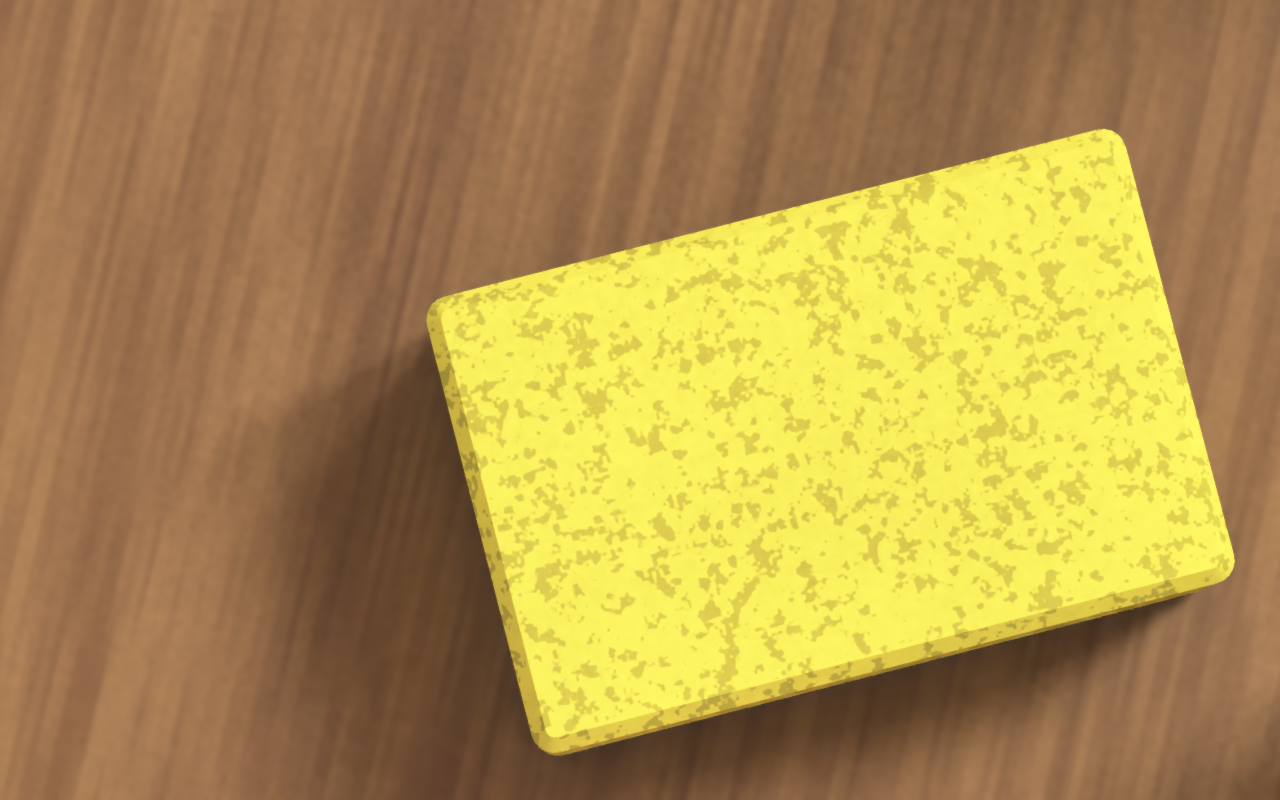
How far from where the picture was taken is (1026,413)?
2.472 feet

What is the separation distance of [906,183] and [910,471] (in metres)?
0.039

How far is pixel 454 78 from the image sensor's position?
31.33 inches

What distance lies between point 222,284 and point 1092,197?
0.125 m

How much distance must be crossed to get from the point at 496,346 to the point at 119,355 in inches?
2.60

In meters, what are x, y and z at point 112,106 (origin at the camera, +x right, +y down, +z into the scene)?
(-0.074, -0.041, 0.796)

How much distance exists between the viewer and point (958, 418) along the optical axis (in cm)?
75.3

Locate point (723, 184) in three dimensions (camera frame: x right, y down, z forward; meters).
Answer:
(0.012, -0.030, 0.795)

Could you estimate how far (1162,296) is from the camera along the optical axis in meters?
0.756

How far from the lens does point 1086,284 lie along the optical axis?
755 millimetres

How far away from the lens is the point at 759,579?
752mm

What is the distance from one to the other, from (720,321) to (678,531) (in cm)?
2.8

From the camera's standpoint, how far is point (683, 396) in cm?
75.4

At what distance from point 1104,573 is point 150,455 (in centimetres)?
13.6

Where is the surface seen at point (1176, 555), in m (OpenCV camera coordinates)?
(0.071, 0.021, 0.752)

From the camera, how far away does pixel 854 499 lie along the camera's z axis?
75.3cm

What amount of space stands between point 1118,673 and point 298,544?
0.378ft

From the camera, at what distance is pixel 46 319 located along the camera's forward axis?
79.3cm
